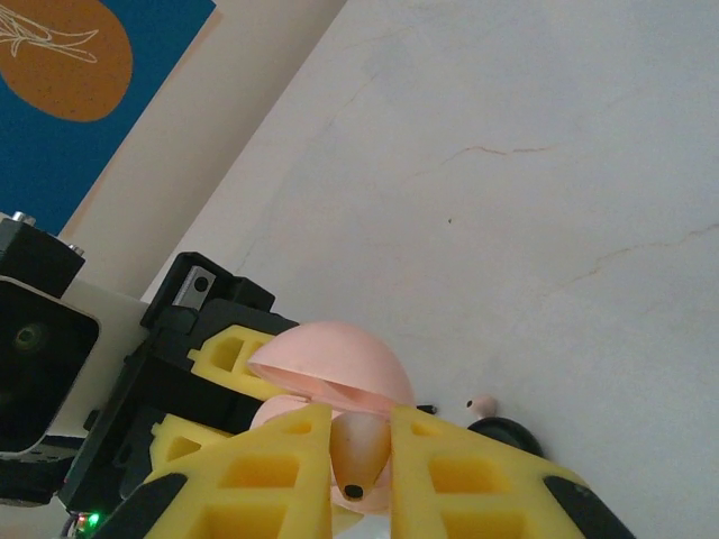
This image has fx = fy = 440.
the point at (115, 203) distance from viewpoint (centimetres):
66.2
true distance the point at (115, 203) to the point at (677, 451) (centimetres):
71.4
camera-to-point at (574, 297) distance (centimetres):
26.0
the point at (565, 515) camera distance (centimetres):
5.5
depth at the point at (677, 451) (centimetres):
20.0
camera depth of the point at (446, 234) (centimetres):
34.3
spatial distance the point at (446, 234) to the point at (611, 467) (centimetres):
18.8
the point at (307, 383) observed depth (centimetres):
10.5
